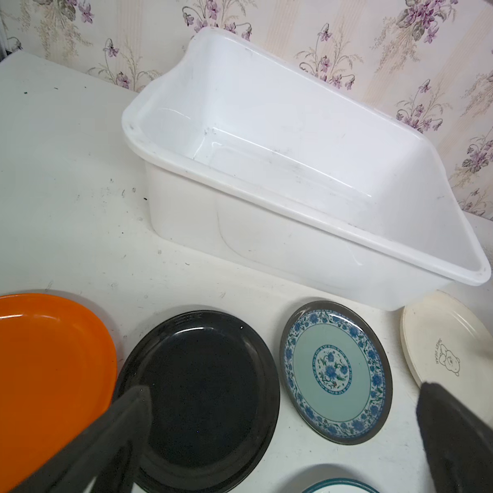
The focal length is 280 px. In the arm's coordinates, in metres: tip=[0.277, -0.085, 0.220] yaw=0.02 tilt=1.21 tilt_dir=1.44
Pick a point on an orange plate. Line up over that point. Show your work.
Orange plate: at (8, 368)
Where the gripper would land: (199, 458)
Error right in the image ≈ -0.159 m
Error up in the image ≈ 0.048 m
Image right, in the arm's axes = (cos(yaw), sin(yaw)) = (cos(0.02), sin(0.02)) = (1.000, 0.020)
Image up, in the arm's axes = (-sin(yaw), cos(yaw)) = (-0.020, 1.000)
Move = error right × image right + error up × image up = -0.159 × (1.000, 0.020) + 0.048 × (-0.020, 1.000) = (-0.160, 0.045) m
Goal = tip + move = (0.277, -0.085) + (-0.160, 0.045) = (0.117, -0.040) m
Distance to move = √((-0.160)² + 0.045²) = 0.166 m
Already lined up (within 0.02 m)? 0.166 ≥ 0.02, so no
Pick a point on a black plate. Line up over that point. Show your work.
Black plate: at (202, 363)
Where the gripper would land: (199, 458)
Error right in the image ≈ -0.012 m
Error up in the image ≈ 0.071 m
Image right, in the arm's axes = (cos(yaw), sin(yaw)) = (cos(0.02), sin(0.02)) = (1.000, 0.020)
Image up, in the arm's axes = (-sin(yaw), cos(yaw)) = (-0.020, 1.000)
Move = error right × image right + error up × image up = -0.012 × (1.000, 0.020) + 0.071 × (-0.020, 1.000) = (-0.013, 0.071) m
Goal = tip + move = (0.277, -0.085) + (-0.013, 0.071) = (0.264, -0.014) m
Distance to move = √((-0.013)² + 0.071²) = 0.072 m
Already lined up (within 0.02 m)? 0.072 ≥ 0.02, so no
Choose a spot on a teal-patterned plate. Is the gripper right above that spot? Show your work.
Teal-patterned plate: at (337, 368)
Where the gripper would land: (199, 458)
Error right in the image ≈ 0.149 m
Error up in the image ≈ 0.088 m
Image right, in the arm's axes = (cos(yaw), sin(yaw)) = (cos(0.02), sin(0.02)) = (1.000, 0.020)
Image up, in the arm's axes = (-sin(yaw), cos(yaw)) = (-0.020, 1.000)
Move = error right × image right + error up × image up = 0.149 × (1.000, 0.020) + 0.088 × (-0.020, 1.000) = (0.147, 0.091) m
Goal = tip + move = (0.277, -0.085) + (0.147, 0.091) = (0.424, 0.006) m
Distance to move = √(0.147² + 0.091²) = 0.173 m
Lined up (within 0.02 m)? 0.173 ≥ 0.02, so no
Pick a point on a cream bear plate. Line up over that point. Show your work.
Cream bear plate: at (454, 356)
Where the gripper would land: (199, 458)
Error right in the image ≈ 0.367 m
Error up in the image ≈ 0.132 m
Image right, in the arm's axes = (cos(yaw), sin(yaw)) = (cos(0.02), sin(0.02)) = (1.000, 0.020)
Image up, in the arm's axes = (-sin(yaw), cos(yaw)) = (-0.020, 1.000)
Move = error right × image right + error up × image up = 0.367 × (1.000, 0.020) + 0.132 × (-0.020, 1.000) = (0.364, 0.139) m
Goal = tip + move = (0.277, -0.085) + (0.364, 0.139) = (0.641, 0.054) m
Distance to move = √(0.364² + 0.139²) = 0.390 m
Already lined up (within 0.02 m)? 0.390 ≥ 0.02, so no
